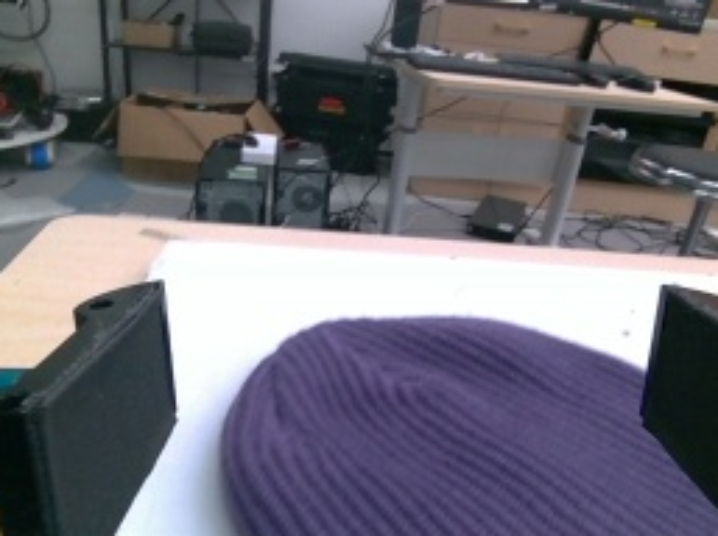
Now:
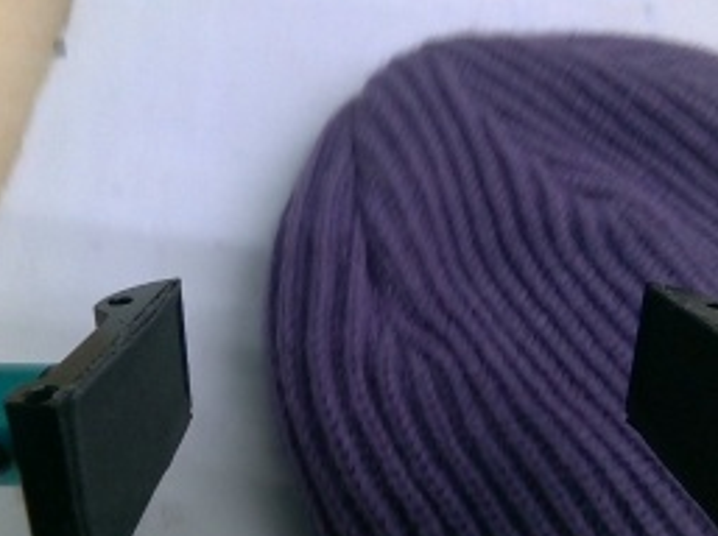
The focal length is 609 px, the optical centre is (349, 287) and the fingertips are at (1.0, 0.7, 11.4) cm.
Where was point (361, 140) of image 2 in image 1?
[275, 361]
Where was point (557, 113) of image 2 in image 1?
[389, 347]
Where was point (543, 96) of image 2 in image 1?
[380, 340]
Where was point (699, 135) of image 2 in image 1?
[473, 350]
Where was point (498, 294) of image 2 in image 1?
[353, 425]
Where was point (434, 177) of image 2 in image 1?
[315, 373]
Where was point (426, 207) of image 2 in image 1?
[309, 386]
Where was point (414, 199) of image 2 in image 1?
[303, 383]
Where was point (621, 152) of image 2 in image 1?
[430, 363]
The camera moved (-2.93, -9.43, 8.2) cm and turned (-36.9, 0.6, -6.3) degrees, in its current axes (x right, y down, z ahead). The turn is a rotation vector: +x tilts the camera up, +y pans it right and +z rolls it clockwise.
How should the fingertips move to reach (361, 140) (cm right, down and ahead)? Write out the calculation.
In image 1: (275, 361)
Lens distortion: small
Corrected for the turn = (275, 361) rotated by (36.9, -0.6, 6.3) degrees = (272, -75)
Parallax in y = -75 - 140 = -215 px
Pixels from centre = -75 - 287 = -362 px
Depth = (focal length × move down - pixels from centre × move ahead) / parallax = (609 × (-9.43) - (-362) × 8.2) / (-215) = (-5742.87 - (-2968.4)) / (-215) = -2774.47 / (-215) = 12.9 cm
Right of the camera = (x - centre x) × depth / focal length = (361 - 349) × 12.9 / 609 = 0.3 cm
Down from the camera = (y - centre y) × depth / focal length = (140 - 287) × 12.9 / 609 = -3.1 cm
From the fingertips = (right, down, depth) - fingertips = (0.3, -3.1, 12.9) - (1.0, 0.7, 11.4) = (-0.7, -3.8, 1.5) cm
Would closing now pinch that exact spot? no
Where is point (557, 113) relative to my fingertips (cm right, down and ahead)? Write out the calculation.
In image 1: (389, 347)
Lens distortion: small
Corrected for the turn = (389, 347) rotated by (36.9, -0.6, 6.3) degrees = (405, -77)
Parallax in y = -77 - 113 = -190 px
Pixels from centre = -77 - 287 = -364 px
Depth = (focal length × move down - pixels from centre × move ahead) / parallax = (609 × (-9.43) - (-364) × 8.2) / (-190) = (-5742.87 - (-2984.8)) / (-190) = -2758.07 / (-190) = 14.5 cm
Right of the camera = (x - centre x) × depth / focal length = (557 - 349) × 14.5 / 609 = 5.0 cm
Down from the camera = (y - centre y) × depth / focal length = (113 - 287) × 14.5 / 609 = -4.1 cm
From the fingertips = (right, down, depth) - fingertips = (5.0, -4.1, 14.5) - (1.0, 0.7, 11.4) = (4.0, -4.8, 3.1) cm
Would closing now pinch that exact spot? no
